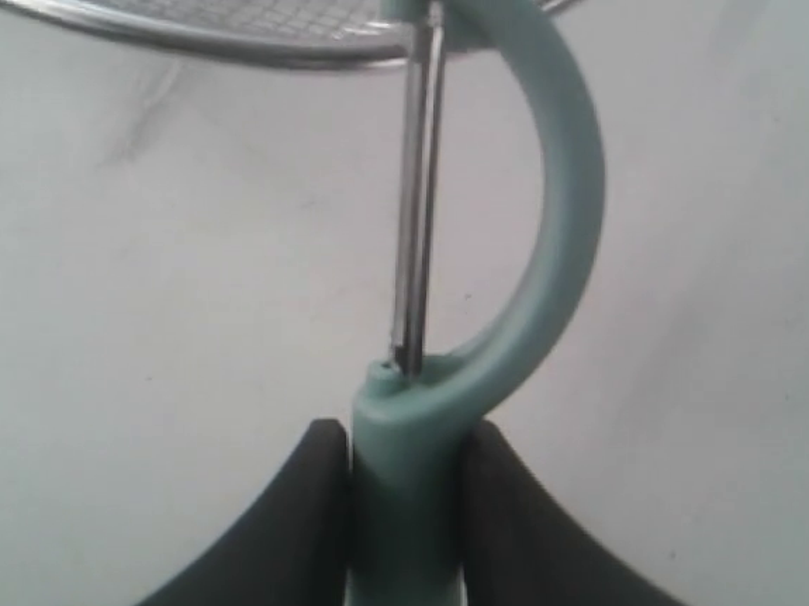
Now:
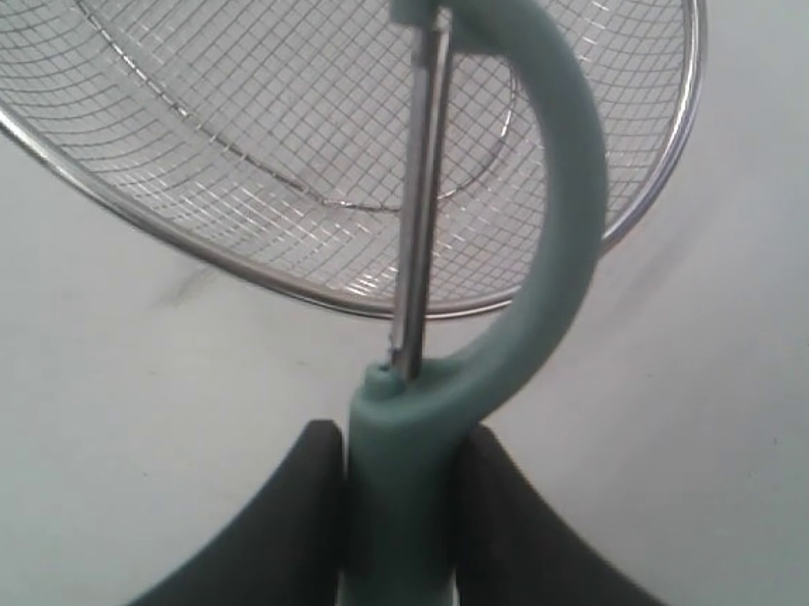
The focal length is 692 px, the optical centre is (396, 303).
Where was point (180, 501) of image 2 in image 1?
[189, 398]
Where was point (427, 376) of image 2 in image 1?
moved
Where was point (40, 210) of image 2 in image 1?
out of view
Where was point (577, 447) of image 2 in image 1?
[677, 249]
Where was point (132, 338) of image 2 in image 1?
[87, 210]
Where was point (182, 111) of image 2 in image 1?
out of view
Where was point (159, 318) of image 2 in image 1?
[114, 179]
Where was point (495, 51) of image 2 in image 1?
moved
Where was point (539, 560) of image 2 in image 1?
on the gripper
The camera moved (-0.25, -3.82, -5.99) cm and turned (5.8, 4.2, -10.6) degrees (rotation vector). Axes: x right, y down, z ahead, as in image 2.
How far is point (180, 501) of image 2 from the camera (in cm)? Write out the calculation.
In image 1: (189, 398)
Lens distortion: small
With the camera's turn undone = (189, 398) rotated by (-5.8, -4.2, 10.6) degrees = (107, 427)
Disparity in y = 427 - 501 = -74 px
Pixels from centre = 427 - 303 = 124 px
Depth = (focal length * move down - pixels from centre * move ahead) / disparity = (692 * (-3.82) - 124 * (-5.99)) / (-74) = (-2643.44 - (-742.76)) / (-74) = -1900.68 / (-74) = 25.7 cm
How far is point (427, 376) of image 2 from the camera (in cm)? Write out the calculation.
In image 1: it moved, so can't triangulate
Depth by eye ≈ 11.3 cm
